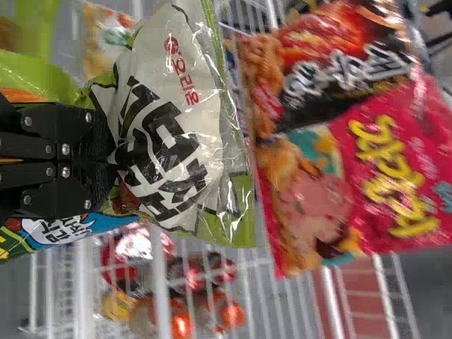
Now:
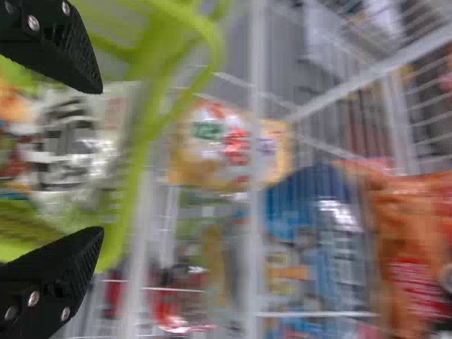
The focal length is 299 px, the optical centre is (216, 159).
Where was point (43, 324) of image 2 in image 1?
on the gripper
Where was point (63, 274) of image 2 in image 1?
on the gripper
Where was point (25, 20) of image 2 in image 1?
on the gripper
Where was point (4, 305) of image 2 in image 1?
on the gripper
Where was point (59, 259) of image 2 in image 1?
on the gripper
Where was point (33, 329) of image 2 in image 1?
on the gripper
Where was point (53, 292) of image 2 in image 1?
on the gripper
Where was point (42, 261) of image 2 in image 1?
on the gripper
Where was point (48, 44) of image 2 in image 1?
on the gripper
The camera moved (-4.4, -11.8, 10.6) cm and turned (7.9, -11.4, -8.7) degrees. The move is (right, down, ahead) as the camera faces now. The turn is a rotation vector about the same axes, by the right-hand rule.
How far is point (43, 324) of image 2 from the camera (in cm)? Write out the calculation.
Same point in image 1: it moves with the camera, so can't triangulate
Estimated depth: about 11.1 cm
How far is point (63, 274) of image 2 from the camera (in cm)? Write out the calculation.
Same point in image 1: it moves with the camera, so can't triangulate
Estimated depth: about 12.3 cm
